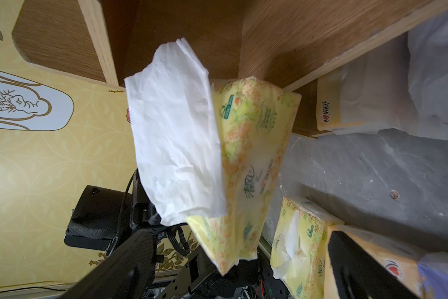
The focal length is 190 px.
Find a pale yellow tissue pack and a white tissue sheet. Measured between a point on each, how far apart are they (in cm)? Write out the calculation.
Pale yellow tissue pack: at (241, 116), depth ≈ 10.3 cm
White tissue sheet: at (173, 122), depth ≈ 10.9 cm
Offset in the image plane ≈ 4.0 cm
Depth offset = 10.9 − 10.3 = 0.6 cm
Total distance = √(offset in the image plane² + depth offset²) = √(4.0² + 0.6²) = 4.0 cm
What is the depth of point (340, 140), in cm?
29.7
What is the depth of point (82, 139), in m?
0.528
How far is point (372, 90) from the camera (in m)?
0.190
